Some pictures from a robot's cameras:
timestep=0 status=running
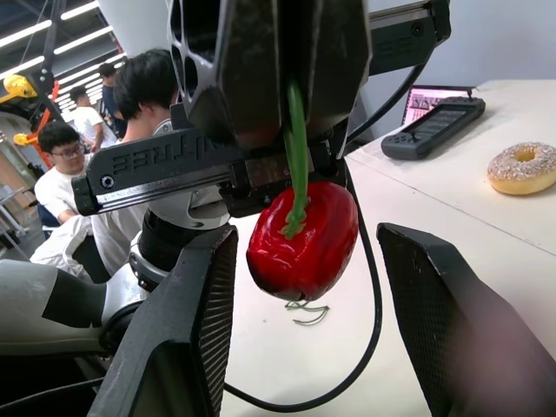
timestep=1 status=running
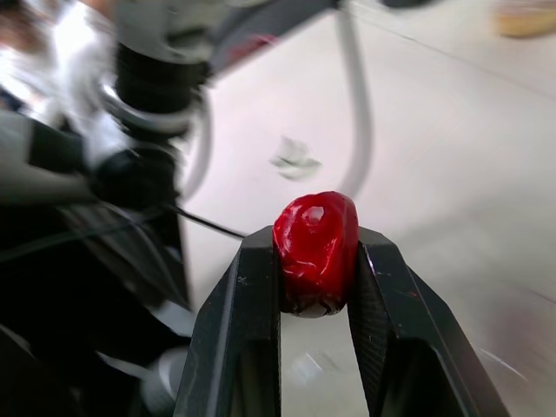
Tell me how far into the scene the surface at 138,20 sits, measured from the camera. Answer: about 7.5 inches
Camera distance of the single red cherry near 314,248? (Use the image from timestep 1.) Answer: about 2.9 inches
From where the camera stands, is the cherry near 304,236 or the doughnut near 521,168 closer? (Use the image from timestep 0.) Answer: the cherry
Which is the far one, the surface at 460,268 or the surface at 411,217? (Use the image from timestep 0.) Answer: the surface at 411,217
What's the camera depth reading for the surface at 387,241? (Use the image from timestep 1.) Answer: about 3.1 inches
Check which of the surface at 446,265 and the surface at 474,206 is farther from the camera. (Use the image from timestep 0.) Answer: the surface at 474,206
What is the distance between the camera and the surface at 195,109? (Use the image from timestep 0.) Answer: about 3.2 inches
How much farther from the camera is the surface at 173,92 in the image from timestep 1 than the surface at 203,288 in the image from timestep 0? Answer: 6.3 inches
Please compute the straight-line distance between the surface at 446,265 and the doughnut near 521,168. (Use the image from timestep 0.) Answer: about 16.7 inches
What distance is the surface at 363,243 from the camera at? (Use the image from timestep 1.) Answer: about 3.0 inches
